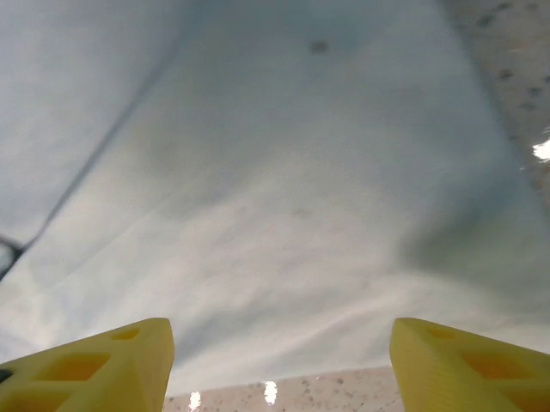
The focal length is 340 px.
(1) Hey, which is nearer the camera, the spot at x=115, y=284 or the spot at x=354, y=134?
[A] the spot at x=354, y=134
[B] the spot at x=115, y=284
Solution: A
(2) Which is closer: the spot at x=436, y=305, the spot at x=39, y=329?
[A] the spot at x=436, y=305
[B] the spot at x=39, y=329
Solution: A
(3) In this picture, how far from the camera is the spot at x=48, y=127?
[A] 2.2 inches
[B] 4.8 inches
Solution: B
